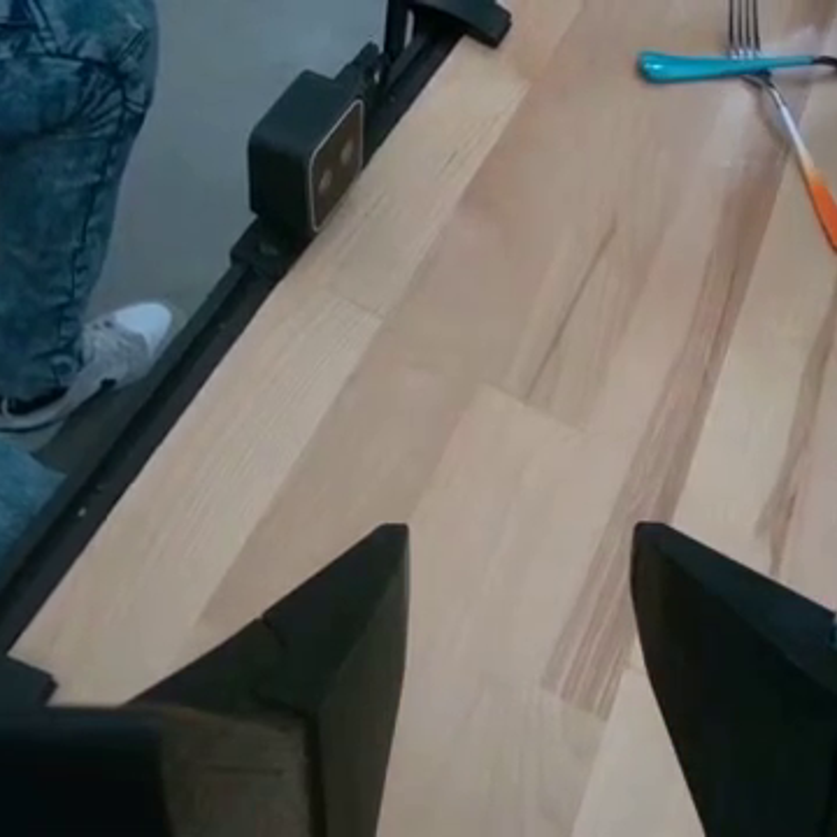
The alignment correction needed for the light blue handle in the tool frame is 109 mm right and 93 mm up.
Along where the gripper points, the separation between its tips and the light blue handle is 366 mm.
